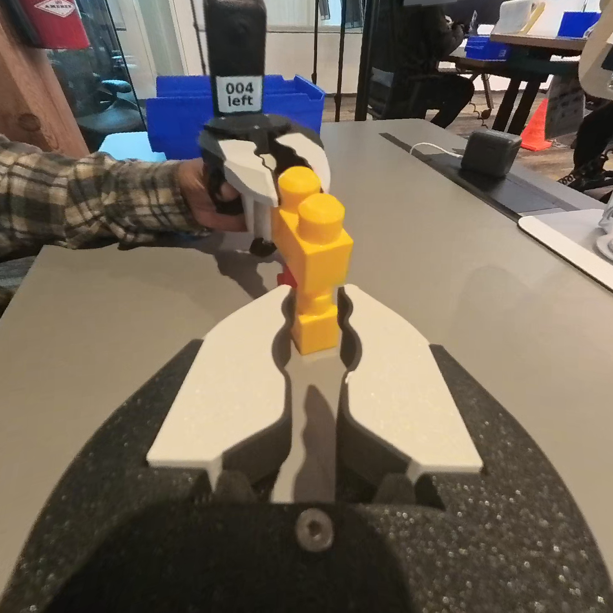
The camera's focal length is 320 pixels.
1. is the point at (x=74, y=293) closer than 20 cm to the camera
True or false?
false
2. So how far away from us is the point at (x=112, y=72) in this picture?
Close to 247.4 cm.
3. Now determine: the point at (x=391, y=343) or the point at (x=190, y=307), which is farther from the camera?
The farther one is the point at (x=190, y=307).
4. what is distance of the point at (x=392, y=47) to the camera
Close to 206.2 cm.
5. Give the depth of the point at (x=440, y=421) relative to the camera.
The depth is 7.0 cm.
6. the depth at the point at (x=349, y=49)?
It's 440.6 cm away.
